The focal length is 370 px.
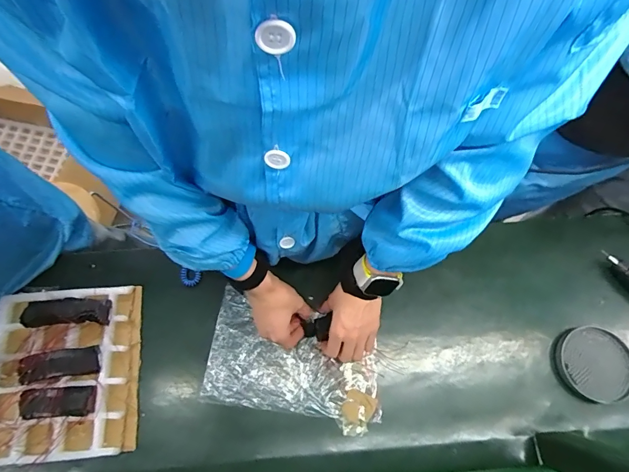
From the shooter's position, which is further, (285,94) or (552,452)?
(552,452)

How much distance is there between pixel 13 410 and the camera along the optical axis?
1.778ft

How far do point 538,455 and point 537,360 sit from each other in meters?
0.14

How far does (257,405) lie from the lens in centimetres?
58.6

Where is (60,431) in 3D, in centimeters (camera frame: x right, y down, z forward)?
(-36.5, 28.1, 53.8)

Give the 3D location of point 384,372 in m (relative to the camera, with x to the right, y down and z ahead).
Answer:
(0.113, 0.221, 0.608)

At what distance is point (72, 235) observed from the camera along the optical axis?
2.320 feet

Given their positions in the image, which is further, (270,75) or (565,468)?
(565,468)

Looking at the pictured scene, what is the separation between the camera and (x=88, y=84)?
0.883 feet

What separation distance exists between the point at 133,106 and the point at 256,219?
8.72 inches

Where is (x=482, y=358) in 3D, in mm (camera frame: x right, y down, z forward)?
(276, 201, 613)

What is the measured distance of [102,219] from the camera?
1090 millimetres

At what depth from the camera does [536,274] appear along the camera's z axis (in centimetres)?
65.9

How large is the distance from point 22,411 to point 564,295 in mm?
867

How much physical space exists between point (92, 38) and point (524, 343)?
2.240ft

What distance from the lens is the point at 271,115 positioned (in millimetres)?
235

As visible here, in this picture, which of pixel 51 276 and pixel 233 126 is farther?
pixel 51 276

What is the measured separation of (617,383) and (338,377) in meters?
0.44

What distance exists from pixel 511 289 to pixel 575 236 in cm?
15.9

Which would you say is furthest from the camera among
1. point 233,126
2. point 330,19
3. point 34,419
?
point 34,419

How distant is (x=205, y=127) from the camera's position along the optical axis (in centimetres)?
26.4

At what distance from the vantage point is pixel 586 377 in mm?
586

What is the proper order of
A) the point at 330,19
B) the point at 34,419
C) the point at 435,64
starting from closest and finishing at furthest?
the point at 330,19
the point at 435,64
the point at 34,419
